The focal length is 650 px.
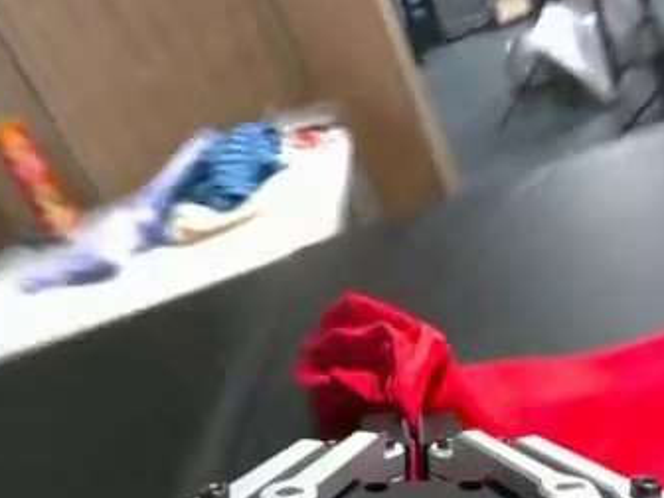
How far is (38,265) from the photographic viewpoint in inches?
40.08

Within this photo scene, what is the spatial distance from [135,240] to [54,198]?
18.62 inches

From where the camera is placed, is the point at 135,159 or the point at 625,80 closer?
the point at 135,159

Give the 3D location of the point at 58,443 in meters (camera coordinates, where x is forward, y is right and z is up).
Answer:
(0.487, -0.199, -0.143)

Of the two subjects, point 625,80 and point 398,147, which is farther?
point 625,80

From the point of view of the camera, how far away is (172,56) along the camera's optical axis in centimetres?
132.6

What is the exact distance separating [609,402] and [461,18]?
6.106 metres

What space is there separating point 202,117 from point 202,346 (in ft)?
3.032

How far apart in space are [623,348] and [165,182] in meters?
0.667

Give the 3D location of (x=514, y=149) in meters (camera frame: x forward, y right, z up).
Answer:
(2.945, 0.845, 0.459)

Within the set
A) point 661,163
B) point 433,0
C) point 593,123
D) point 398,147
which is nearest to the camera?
point 661,163

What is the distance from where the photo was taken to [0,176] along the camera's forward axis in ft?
5.395

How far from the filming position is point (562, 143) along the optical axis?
2.779 meters

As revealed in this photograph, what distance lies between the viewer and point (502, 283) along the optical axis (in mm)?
423

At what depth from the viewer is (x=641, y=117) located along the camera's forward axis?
2543 millimetres

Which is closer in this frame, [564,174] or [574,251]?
[574,251]

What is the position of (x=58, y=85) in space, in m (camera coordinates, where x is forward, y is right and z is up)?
(1.306, -0.526, 0.314)

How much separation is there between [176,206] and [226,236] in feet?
0.316

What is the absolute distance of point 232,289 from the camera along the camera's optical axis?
0.616m

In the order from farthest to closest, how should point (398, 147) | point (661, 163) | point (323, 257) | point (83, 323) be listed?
point (398, 147) > point (83, 323) > point (323, 257) > point (661, 163)

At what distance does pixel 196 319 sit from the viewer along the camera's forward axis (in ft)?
1.938

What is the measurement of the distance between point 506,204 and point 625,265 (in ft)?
0.509

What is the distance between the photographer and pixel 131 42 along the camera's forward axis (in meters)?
1.303
